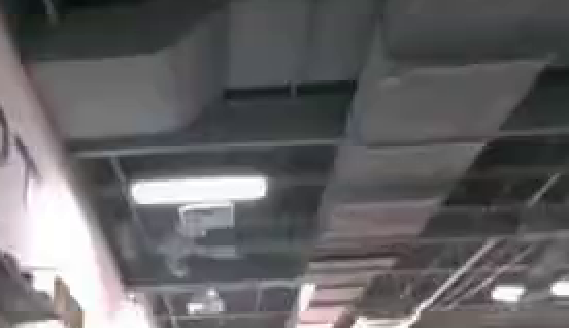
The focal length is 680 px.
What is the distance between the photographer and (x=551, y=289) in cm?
110.3

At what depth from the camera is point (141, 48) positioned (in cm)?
64.9

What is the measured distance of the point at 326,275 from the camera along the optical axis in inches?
42.21

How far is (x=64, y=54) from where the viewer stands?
0.649 metres

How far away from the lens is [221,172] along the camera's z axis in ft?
2.911

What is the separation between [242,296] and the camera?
1050 mm

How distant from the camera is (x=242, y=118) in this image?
0.811 metres

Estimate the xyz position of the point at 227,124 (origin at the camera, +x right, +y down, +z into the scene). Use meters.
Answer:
(-0.070, -0.045, 0.809)

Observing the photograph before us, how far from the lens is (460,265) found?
1.096m

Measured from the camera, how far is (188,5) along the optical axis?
668mm
